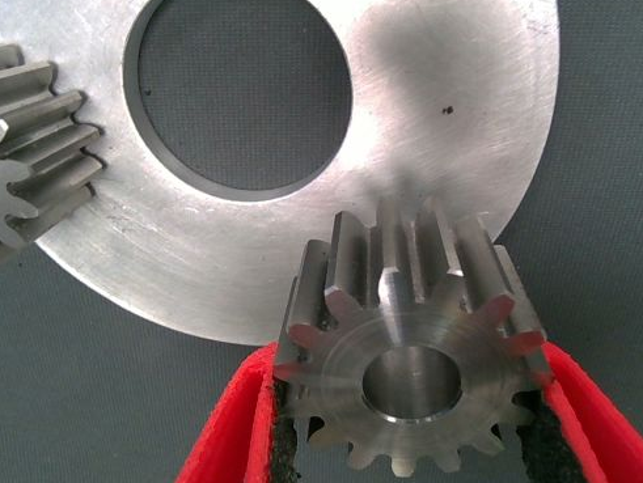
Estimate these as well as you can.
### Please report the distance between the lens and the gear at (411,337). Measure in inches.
~2.9 inches

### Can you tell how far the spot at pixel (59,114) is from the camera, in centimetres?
~10.7 centimetres

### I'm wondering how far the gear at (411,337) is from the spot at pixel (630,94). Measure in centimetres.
~7.9 centimetres

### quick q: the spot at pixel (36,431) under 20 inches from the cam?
yes

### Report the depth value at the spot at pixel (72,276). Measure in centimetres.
~14.6 centimetres

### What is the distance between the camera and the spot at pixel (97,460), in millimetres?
~181 millimetres

